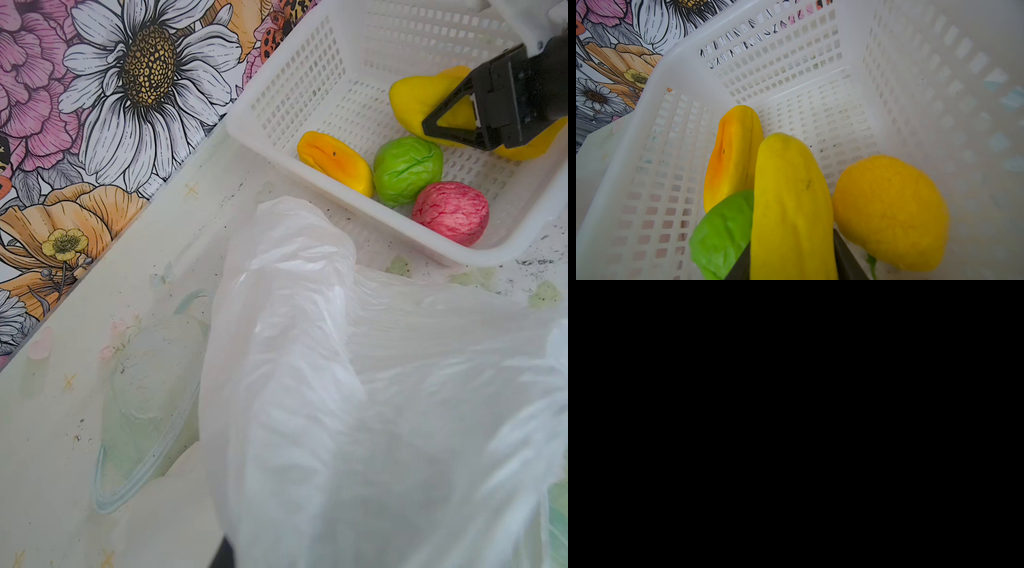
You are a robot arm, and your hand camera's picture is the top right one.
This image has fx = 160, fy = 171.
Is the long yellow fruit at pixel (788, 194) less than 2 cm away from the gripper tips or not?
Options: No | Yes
No
